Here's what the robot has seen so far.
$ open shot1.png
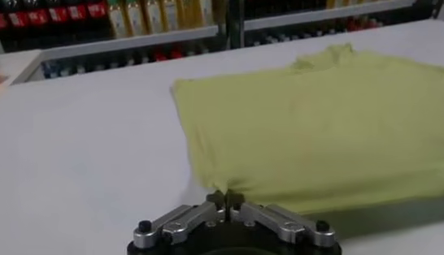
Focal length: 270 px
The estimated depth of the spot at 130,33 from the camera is 1078 mm.
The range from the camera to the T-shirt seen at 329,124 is 401 mm.
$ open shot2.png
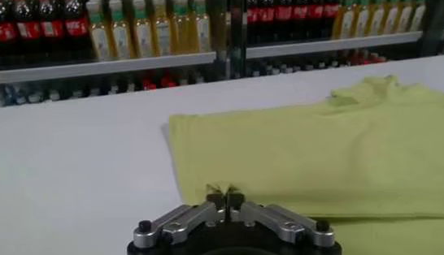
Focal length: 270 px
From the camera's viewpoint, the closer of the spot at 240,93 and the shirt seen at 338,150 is the shirt seen at 338,150.
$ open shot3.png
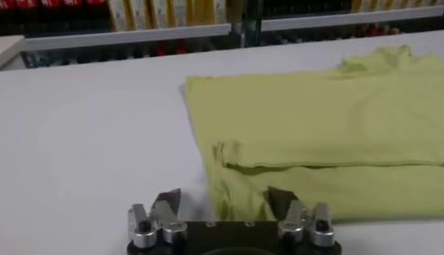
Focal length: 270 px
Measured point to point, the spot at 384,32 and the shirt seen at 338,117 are 1263 mm apart.
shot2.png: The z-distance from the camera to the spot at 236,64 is 969 mm.
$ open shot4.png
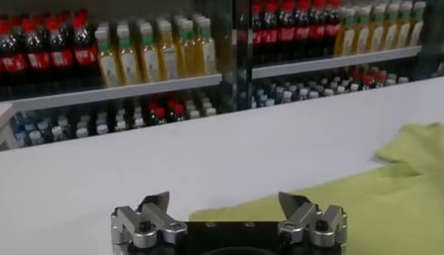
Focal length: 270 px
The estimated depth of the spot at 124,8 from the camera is 1103 mm.
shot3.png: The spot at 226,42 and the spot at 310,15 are 347 mm apart.
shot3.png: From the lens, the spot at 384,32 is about 1335 mm away.
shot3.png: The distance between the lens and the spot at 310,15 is 1079 mm.
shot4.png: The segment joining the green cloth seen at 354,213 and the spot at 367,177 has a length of 80 mm.
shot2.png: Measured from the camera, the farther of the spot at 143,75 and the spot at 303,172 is the spot at 143,75.
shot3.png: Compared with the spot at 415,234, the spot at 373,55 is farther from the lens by 305 mm.
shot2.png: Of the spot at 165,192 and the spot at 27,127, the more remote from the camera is the spot at 27,127.
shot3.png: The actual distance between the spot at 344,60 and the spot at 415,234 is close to 353 mm.
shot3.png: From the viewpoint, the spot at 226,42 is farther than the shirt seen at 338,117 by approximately 745 mm.
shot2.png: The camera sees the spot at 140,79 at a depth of 1117 mm.
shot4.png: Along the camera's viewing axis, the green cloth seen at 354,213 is 303 mm out.
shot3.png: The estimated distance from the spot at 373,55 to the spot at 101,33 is 831 mm.
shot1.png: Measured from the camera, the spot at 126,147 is 398 mm away.
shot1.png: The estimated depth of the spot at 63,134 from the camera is 433 mm.
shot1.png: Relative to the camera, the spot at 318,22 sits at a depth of 1470 mm.
